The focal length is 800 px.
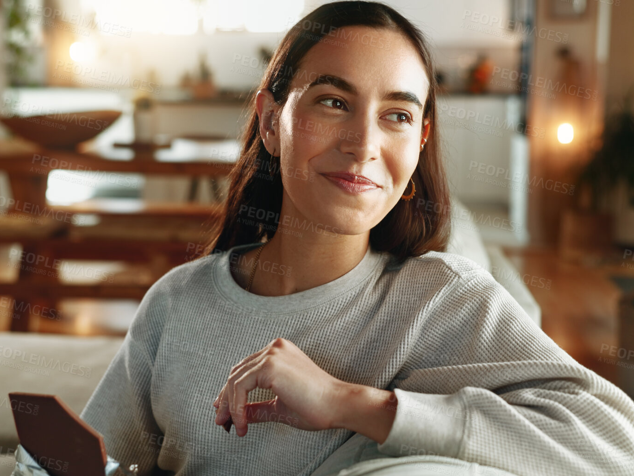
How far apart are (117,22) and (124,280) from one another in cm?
455

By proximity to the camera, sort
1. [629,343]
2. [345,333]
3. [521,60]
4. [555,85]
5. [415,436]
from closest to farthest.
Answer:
[415,436], [345,333], [629,343], [555,85], [521,60]

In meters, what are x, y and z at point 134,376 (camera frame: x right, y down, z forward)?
(-0.25, 0.19, 1.09)

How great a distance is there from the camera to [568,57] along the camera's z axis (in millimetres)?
5526

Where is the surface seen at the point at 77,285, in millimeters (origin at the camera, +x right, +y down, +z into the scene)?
(-1039, 205, 3412)

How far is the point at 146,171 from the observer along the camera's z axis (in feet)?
10.6

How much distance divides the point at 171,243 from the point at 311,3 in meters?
5.05

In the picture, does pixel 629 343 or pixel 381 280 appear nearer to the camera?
pixel 381 280

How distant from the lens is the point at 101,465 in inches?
31.8

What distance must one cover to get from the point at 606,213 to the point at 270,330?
16.1 feet

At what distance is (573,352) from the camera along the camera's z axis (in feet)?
11.0

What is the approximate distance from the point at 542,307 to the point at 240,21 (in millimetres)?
4885

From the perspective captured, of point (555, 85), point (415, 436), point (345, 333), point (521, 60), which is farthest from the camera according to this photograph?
point (521, 60)

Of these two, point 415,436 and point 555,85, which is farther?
point 555,85

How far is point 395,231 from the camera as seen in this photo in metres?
1.10

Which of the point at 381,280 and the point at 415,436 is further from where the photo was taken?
the point at 381,280

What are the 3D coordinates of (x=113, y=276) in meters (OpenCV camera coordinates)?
(-1.02, 0.19, 3.95)

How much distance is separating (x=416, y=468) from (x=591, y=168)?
193 inches

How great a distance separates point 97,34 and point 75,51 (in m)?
0.29

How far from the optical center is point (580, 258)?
5.29 metres

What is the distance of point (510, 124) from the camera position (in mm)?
7014

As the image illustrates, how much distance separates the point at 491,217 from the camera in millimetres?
6871

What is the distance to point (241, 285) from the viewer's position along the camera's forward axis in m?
1.12
